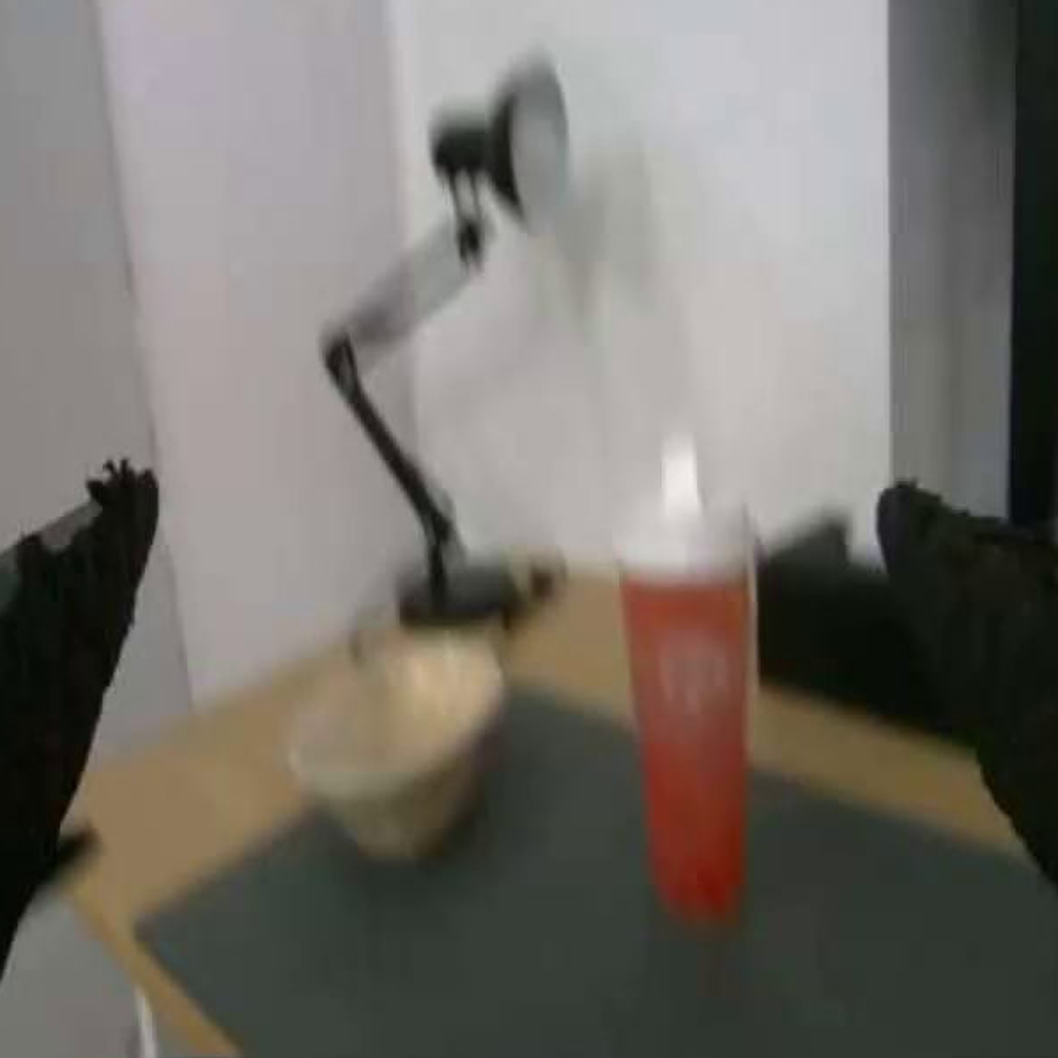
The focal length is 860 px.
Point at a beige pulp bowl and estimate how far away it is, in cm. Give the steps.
Position in the image: (386, 738)
Edges: (356, 843), (421, 637)
Size in pixels = sqrt((421 - 356)**2 + (843 - 637)**2) = 216 px
Real size ~ 17.1 cm
Depth = focal length * real size / size in pixels = 860 * 17.1 / 216 = 68.1 cm
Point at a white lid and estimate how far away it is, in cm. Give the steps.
Position in the image: (674, 535)
Edges: (647, 498), (747, 551)
Size in pixels = sqrt((747 - 647)**2 + (551 - 498)**2) = 113 px
Real size ~ 6.5 cm
Depth = focal length * real size / size in pixels = 860 * 6.5 / 113 = 49.5 cm
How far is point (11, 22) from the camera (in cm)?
102.9
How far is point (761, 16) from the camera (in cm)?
85.5
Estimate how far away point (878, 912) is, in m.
0.513
